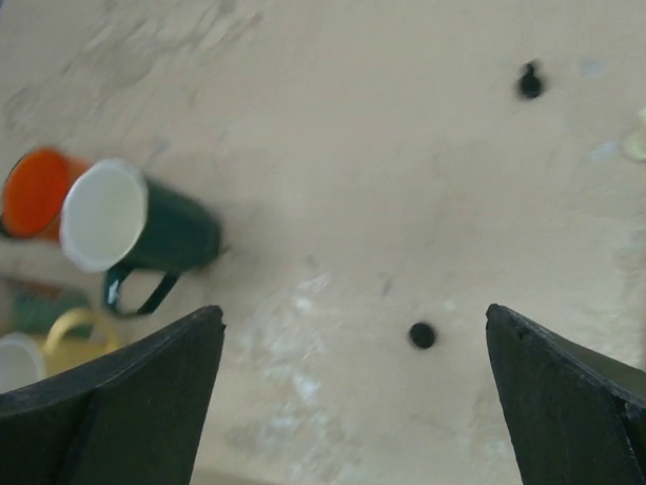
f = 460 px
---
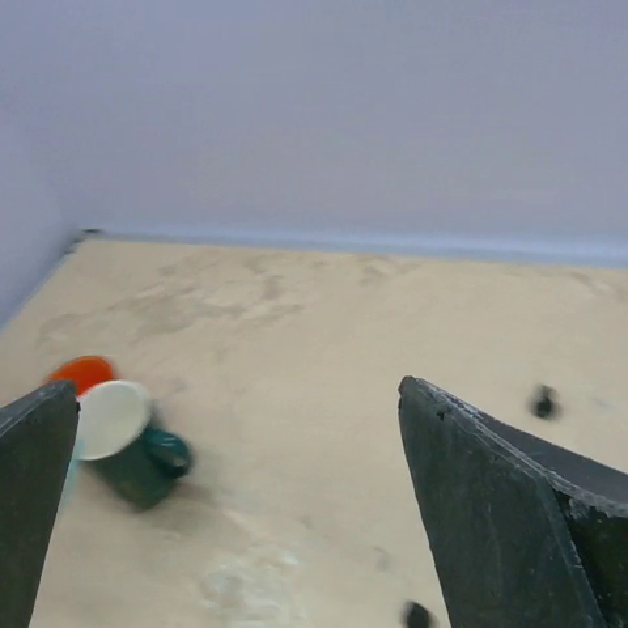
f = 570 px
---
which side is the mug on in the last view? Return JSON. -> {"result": "left"}
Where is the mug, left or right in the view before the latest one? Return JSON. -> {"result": "left"}
